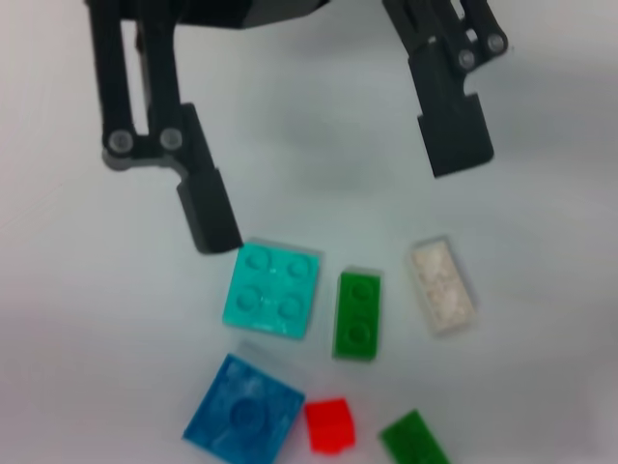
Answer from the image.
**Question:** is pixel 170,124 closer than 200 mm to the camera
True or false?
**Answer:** true

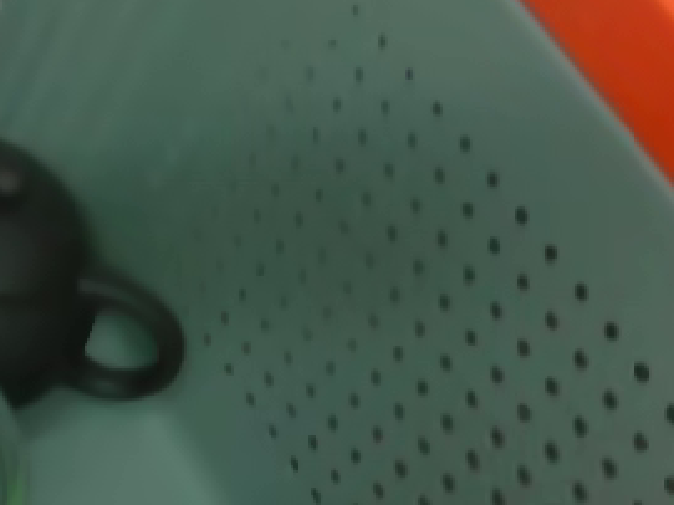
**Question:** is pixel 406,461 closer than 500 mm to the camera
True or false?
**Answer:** true

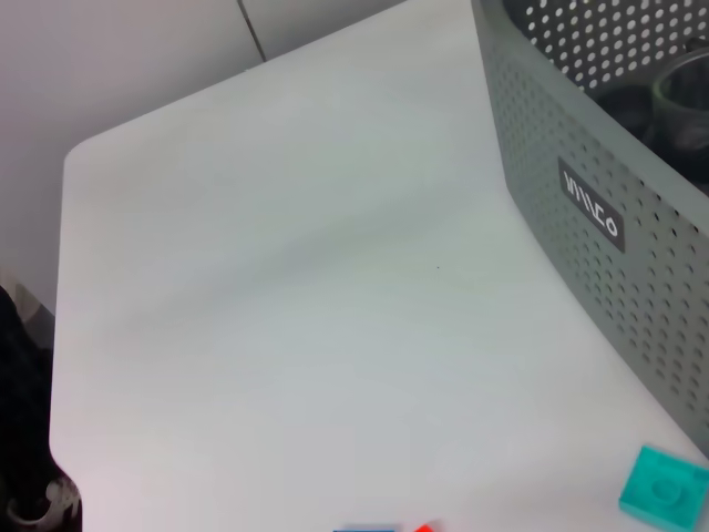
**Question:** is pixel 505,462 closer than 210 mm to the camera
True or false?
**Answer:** false

